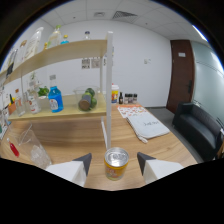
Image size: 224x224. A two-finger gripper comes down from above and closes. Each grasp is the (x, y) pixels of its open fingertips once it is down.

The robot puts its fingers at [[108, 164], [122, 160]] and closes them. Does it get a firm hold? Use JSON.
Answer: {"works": false, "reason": "too_narrow"}

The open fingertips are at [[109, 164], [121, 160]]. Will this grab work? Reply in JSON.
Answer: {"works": false, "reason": "too_narrow"}

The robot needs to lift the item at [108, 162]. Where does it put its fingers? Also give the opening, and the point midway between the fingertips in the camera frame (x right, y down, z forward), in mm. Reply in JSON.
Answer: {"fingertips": [[100, 161], [131, 164]], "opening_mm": 75, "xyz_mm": [9, 118, 180]}

